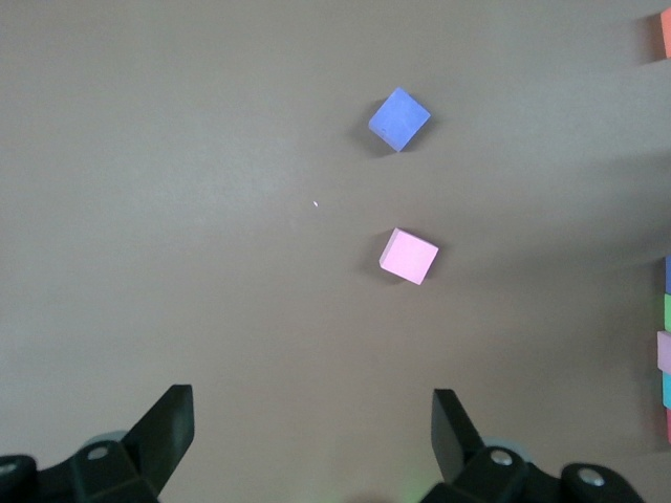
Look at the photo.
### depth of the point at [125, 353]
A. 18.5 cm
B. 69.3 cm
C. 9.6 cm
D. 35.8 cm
B. 69.3 cm

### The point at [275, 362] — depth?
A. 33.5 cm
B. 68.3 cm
B. 68.3 cm

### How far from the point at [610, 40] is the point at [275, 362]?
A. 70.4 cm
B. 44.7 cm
A. 70.4 cm

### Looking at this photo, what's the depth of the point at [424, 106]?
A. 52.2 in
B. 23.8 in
B. 23.8 in

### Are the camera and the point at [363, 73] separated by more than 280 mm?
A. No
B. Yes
B. Yes

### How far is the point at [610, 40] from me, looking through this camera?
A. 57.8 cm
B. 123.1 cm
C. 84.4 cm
A. 57.8 cm

